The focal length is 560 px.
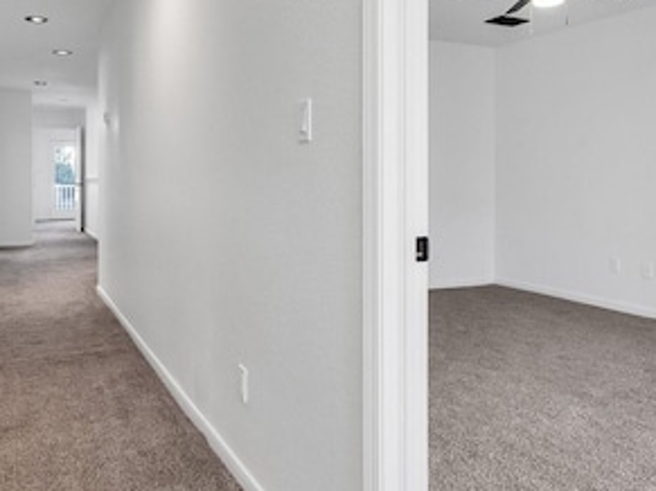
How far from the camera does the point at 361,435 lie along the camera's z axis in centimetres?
135

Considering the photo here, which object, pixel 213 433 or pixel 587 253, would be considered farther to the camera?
pixel 587 253

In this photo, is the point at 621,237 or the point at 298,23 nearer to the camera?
the point at 298,23

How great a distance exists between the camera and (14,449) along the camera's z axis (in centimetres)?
205

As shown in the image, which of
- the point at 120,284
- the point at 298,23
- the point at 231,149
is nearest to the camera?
the point at 298,23

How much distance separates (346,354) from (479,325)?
10.2ft

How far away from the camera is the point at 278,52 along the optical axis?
5.25 feet

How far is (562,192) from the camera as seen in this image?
543cm

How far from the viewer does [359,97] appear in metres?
1.26

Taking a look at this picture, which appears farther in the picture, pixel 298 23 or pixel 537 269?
pixel 537 269

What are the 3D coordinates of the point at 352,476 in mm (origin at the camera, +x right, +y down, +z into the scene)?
(34, 522, 1404)

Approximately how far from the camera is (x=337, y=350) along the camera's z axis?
1.42 meters

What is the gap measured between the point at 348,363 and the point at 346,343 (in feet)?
0.15

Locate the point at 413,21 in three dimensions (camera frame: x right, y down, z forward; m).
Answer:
(0.17, -0.48, 1.20)

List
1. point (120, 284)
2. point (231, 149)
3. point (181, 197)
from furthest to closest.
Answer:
point (120, 284) → point (181, 197) → point (231, 149)

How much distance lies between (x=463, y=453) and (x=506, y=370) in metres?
1.12

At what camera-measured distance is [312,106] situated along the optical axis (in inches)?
56.8

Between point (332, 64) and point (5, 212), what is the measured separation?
7.77 metres

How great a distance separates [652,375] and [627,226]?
72.9 inches

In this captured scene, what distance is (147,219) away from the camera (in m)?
3.06

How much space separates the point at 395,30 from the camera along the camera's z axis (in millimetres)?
1186

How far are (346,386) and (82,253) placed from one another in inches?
263

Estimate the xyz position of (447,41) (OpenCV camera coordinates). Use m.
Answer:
(1.08, -1.99, 5.51)
